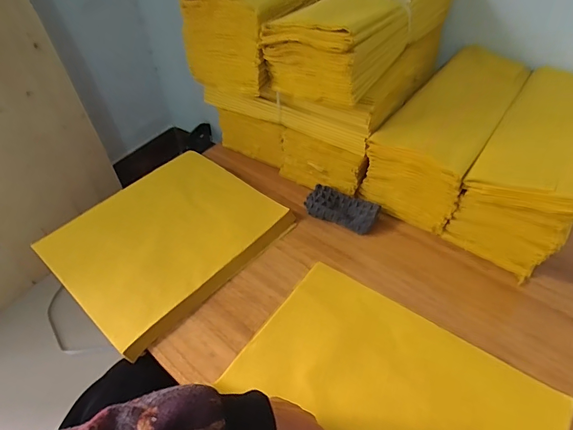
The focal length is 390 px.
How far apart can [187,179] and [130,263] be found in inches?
7.19

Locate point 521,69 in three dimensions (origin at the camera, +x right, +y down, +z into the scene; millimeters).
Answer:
(376, -233, 628)

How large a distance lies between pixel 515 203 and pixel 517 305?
131 millimetres

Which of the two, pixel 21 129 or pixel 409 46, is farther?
pixel 21 129

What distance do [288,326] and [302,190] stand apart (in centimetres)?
25.2

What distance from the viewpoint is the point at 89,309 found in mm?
495

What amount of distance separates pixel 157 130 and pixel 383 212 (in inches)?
38.51

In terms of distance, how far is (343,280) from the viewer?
1.702 feet

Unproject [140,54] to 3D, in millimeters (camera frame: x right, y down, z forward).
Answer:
(-452, -498, 1213)

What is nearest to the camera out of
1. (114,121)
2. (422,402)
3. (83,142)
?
(422,402)

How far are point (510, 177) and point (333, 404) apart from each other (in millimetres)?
333

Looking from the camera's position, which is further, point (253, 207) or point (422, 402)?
point (253, 207)

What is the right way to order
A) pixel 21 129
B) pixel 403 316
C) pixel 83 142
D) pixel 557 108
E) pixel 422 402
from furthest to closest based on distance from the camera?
pixel 83 142, pixel 21 129, pixel 557 108, pixel 403 316, pixel 422 402

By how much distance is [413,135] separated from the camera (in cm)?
53.2

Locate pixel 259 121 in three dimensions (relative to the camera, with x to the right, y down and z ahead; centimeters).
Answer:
(-4.5, -15.7, 65.5)

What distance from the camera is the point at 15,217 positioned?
0.962 meters

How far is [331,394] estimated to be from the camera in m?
0.423

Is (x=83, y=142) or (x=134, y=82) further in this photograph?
(x=134, y=82)

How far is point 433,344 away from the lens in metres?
0.446

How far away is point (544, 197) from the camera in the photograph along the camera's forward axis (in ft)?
1.438

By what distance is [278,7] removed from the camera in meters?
0.519

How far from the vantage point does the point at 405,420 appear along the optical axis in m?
0.402

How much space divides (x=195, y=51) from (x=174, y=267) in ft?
1.057
